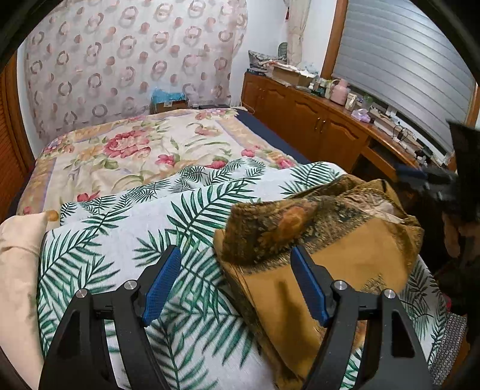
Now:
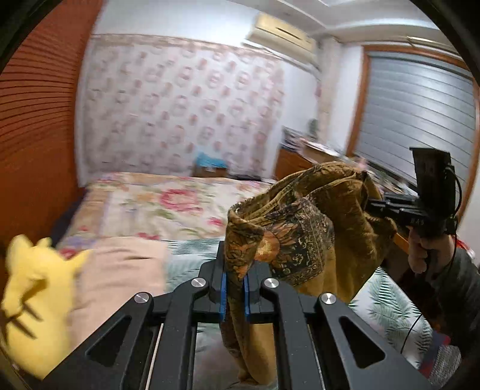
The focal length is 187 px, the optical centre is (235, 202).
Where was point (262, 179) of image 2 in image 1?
[228, 107]
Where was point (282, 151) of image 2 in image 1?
[248, 76]
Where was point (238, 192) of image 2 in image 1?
[196, 121]
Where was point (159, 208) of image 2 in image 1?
[103, 159]
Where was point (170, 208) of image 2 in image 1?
[116, 156]
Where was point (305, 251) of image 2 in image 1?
moved
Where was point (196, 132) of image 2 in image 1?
[149, 69]
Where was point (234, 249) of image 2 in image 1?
moved
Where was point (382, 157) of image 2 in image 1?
[364, 81]
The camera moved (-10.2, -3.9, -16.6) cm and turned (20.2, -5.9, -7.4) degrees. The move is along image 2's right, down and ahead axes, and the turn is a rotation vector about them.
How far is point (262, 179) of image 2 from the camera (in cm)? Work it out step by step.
Match in image 1: (228, 107)
Lens distortion: too large to triangulate
Depth by eye ≈ 221.4 cm
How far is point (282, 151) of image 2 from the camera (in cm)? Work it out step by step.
Match in image 1: (248, 76)
Lens distortion: too large to triangulate
Depth by eye ≈ 215.8 cm
